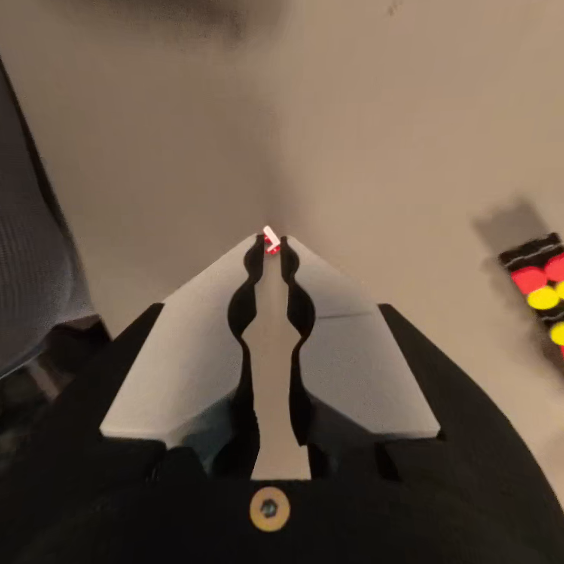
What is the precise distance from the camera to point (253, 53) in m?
0.126

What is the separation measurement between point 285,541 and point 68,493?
0.035 meters

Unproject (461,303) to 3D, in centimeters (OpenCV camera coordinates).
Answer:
(7.0, 0.8, 13.8)

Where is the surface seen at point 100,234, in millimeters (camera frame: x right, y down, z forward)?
(-113, -30, 211)

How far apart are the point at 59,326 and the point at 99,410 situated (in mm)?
601

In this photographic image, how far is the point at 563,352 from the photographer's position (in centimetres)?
12.1

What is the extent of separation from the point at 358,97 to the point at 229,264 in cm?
7.3

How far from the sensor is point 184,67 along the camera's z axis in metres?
0.139

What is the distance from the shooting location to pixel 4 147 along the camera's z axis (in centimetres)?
17.4

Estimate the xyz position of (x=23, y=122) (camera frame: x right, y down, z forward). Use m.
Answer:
(-0.151, -0.093, 0.193)

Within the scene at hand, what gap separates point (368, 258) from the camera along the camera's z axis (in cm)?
14.5

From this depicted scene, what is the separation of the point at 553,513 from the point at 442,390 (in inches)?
0.93

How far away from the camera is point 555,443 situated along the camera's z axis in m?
0.149

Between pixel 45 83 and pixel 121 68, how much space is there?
0.055 meters

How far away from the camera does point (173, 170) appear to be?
0.165m

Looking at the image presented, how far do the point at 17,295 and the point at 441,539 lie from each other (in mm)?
218

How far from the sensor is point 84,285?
24.4 cm

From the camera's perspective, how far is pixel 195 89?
0.142m
